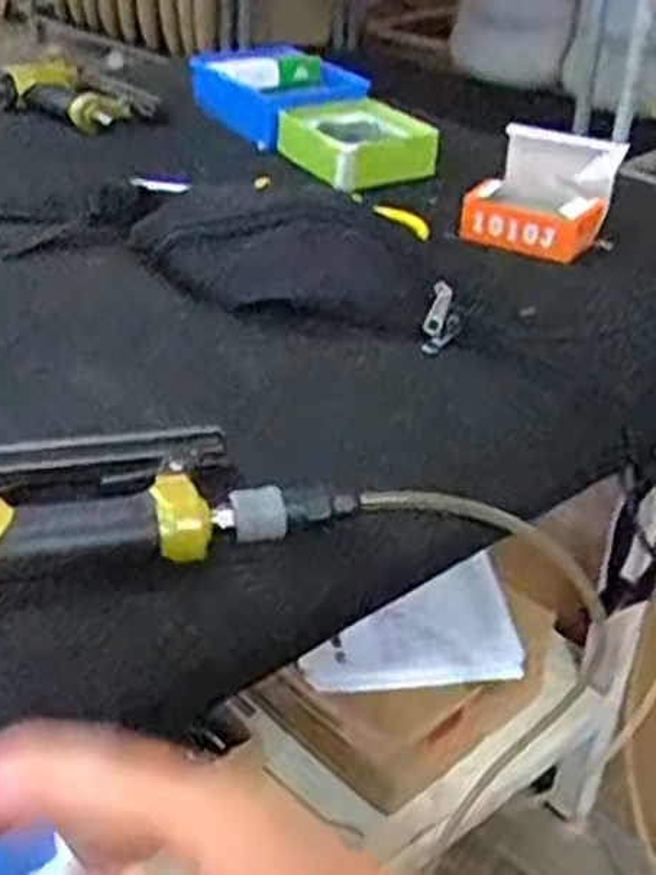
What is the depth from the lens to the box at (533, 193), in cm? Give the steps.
Opposite edges: (465, 195), (601, 227)
Physical size across the line of sight ≈ 12.3 cm
Size in the image = sqrt((601 - 465)^2 + (227 - 195)^2) = 140 px
Focal length ≈ 1060 px
Distance from the camera = focal length * physical size / size in the image = 1060 * 12.3 / 140 = 93.1 cm
